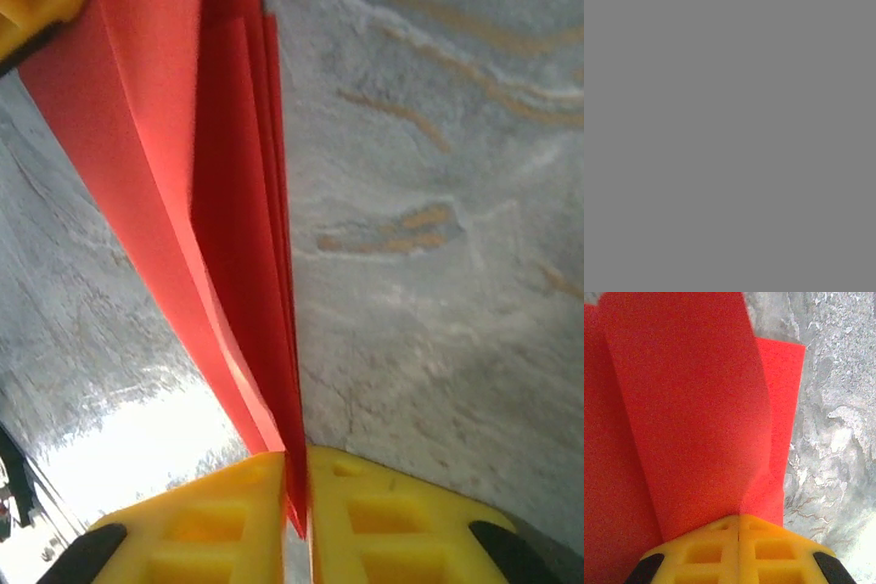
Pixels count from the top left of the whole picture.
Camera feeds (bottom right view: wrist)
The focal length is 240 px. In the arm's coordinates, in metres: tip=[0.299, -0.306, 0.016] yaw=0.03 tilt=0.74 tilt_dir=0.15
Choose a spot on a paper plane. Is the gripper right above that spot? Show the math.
Paper plane: at (675, 413)
Going straight down, the gripper lands at: (733, 525)
Error right in the image ≈ -0.022 m
Error up in the image ≈ 0.051 m
Image right, in the arm's axes = (cos(yaw), sin(yaw)) = (cos(0.03), sin(0.03)) = (1.000, 0.030)
Image up, in the arm's axes = (-sin(yaw), cos(yaw)) = (-0.030, 1.000)
Move = error right × image right + error up × image up = -0.022 × (1.000, 0.030) + 0.051 × (-0.030, 1.000) = (-0.024, 0.050) m
Goal = tip + move = (0.299, -0.306) + (-0.024, 0.050) = (0.275, -0.256) m
Length of the move = √((-0.024)² + 0.050²) = 0.055 m
Lined up (within 0.02 m)? 0.055 ≥ 0.02, so no
